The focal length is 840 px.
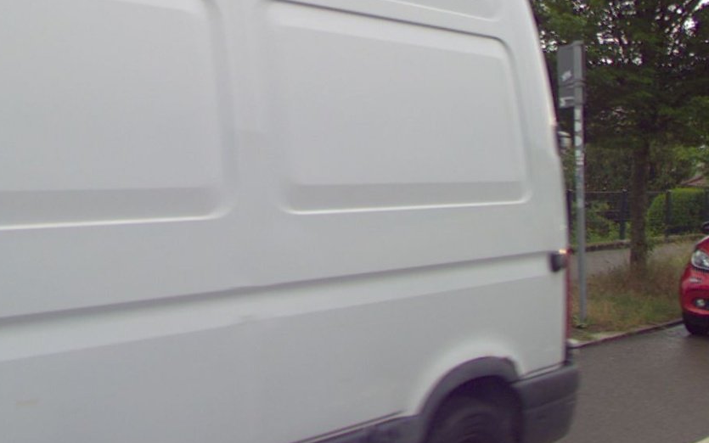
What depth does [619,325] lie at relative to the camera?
9457 mm

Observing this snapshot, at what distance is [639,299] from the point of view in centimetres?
1111

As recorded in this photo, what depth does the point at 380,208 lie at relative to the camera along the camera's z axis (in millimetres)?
2927

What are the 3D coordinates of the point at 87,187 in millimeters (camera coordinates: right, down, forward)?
(-670, -81, 2032)

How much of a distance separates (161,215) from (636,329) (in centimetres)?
810

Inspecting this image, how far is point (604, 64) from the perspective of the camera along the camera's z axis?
10199mm

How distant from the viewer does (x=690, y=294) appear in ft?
31.0

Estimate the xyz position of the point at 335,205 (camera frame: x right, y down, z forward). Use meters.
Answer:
(-0.07, -0.05, 2.75)

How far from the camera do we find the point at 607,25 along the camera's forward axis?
36.0ft

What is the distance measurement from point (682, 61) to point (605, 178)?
25.5 meters

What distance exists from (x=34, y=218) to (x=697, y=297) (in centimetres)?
863

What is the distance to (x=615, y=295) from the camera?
11.2 m

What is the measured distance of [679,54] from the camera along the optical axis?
11.1 metres

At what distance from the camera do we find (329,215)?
2734mm

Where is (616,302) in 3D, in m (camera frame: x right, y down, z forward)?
(2.78, 0.84, 9.94)
